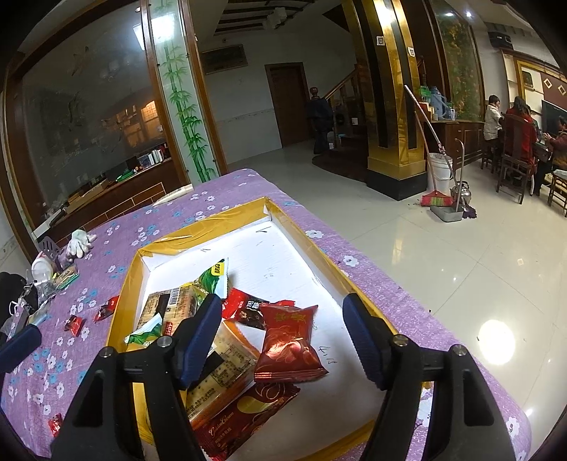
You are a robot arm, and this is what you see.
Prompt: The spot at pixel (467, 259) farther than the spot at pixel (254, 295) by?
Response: 33.5 inches

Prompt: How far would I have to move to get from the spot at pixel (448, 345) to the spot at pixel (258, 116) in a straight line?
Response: 189.7 inches

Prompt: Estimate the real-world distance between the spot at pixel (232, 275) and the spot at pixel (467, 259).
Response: 60.9 inches

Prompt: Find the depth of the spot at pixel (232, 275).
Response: 10.3 inches

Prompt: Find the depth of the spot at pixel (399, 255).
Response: 50.7 inches

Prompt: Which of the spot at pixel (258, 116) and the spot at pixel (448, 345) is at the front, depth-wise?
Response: the spot at pixel (448, 345)

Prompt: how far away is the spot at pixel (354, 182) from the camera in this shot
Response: 92.0 inches

